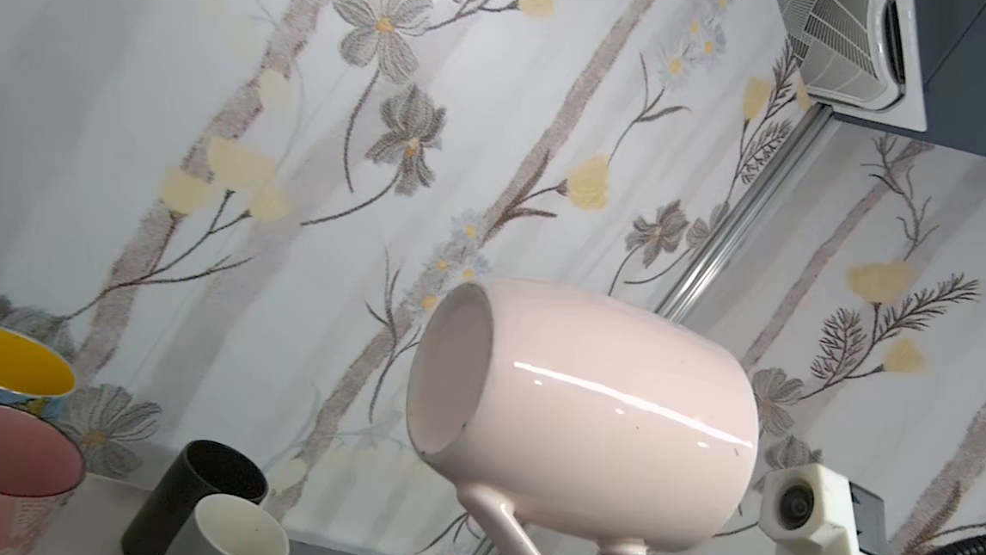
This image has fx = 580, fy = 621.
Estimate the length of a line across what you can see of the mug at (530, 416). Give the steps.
Real size ≈ 11.4 cm
Edge pixels: (420, 341), (709, 538)
Size in pixels = √((709 - 420)² + (538 - 341)²) = 350 px
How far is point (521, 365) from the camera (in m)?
0.159
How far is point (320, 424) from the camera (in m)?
0.718
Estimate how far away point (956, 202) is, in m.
0.801
